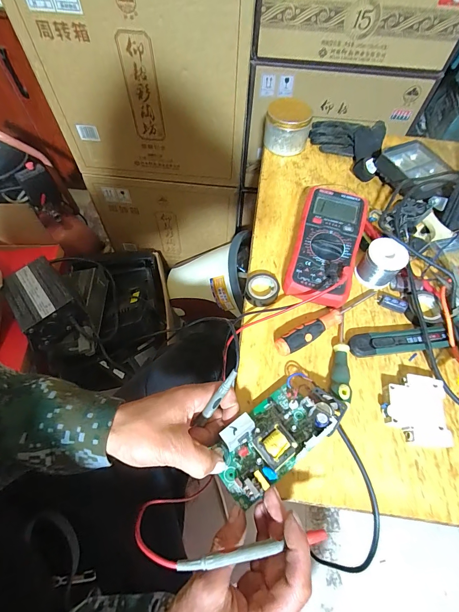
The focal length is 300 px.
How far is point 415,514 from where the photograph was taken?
1.032ft

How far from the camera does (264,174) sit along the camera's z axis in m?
0.555

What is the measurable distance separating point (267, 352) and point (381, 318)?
16.9cm

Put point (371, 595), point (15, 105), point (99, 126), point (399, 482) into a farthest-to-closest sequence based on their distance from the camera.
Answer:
point (15, 105) → point (371, 595) → point (99, 126) → point (399, 482)

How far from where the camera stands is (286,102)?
0.555m

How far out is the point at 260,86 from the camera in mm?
637

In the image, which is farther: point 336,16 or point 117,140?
point 117,140

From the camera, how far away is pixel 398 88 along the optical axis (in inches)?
24.43

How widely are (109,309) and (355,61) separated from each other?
75.6 cm

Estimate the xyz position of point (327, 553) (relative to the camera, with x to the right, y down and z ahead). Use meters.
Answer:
(0.237, 0.598, 0.733)

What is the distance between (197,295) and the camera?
0.842 metres

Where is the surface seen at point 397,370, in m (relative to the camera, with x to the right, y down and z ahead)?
(0.214, 0.083, 0.387)

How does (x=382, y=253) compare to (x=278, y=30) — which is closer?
(x=382, y=253)

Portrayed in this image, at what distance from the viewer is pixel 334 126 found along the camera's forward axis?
0.586 meters

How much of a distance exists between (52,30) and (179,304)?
615 mm

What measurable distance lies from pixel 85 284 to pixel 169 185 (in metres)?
0.318

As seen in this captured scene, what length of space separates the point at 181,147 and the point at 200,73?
0.149 metres

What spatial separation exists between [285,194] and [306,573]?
502mm

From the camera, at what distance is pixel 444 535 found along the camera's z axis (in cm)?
74.7

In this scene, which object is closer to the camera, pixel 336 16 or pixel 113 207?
pixel 336 16

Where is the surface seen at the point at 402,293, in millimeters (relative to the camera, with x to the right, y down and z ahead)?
(248, -18, 436)

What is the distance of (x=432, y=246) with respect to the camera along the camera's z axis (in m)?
0.472

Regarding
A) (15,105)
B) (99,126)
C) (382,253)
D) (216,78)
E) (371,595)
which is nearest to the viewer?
(382,253)
